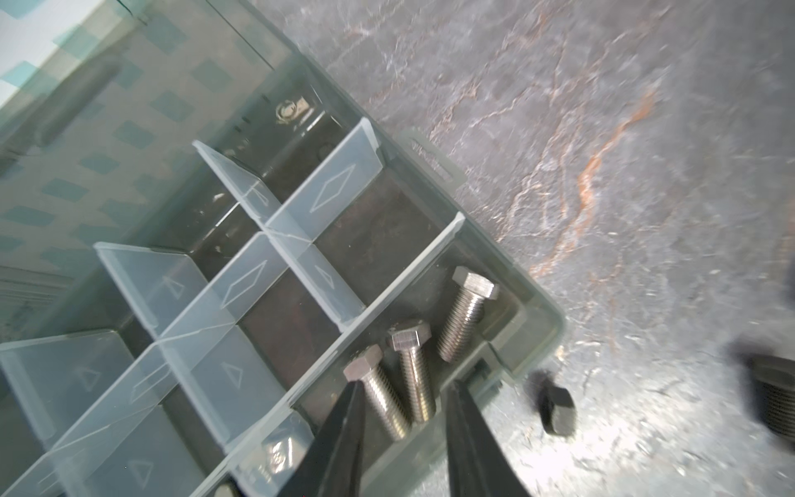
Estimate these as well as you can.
L/R offset to the silver screw @ (410, 334) from the tips? 0.2 inches to the right
In this wrist-cam shot, is the silver bolt @ (478, 288) right of the fingers? (Y/N) Y
So how far away from us is the silver screw @ (410, 334) in this picture? around 6.0 inches
